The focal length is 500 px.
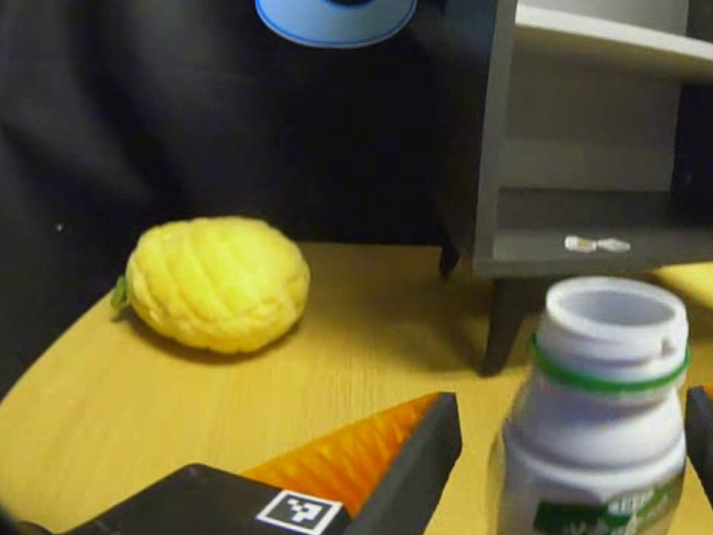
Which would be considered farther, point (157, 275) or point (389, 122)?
point (389, 122)

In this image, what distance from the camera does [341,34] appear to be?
69.1 cm

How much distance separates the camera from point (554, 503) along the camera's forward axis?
108 mm

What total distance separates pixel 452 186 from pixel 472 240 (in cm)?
10.9

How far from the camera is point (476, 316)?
57.2 cm

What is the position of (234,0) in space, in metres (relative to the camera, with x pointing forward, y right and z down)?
(0.675, -0.243, -0.450)

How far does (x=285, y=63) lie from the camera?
0.714 meters

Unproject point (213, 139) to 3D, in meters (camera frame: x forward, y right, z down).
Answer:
(0.771, -0.252, -0.218)

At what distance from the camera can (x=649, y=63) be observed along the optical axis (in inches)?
15.34

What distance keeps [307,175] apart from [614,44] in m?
0.550

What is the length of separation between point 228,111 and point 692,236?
701 millimetres

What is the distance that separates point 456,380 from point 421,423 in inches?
12.77

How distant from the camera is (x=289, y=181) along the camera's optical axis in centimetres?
79.2

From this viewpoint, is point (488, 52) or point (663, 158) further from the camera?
point (663, 158)

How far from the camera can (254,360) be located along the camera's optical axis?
484 mm

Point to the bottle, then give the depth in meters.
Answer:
(595,467), 0.101 meters

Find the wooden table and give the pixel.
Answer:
(102, 406)

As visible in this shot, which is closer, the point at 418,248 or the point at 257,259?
the point at 257,259

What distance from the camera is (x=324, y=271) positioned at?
71.1 cm

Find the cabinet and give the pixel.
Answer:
[633, 26]
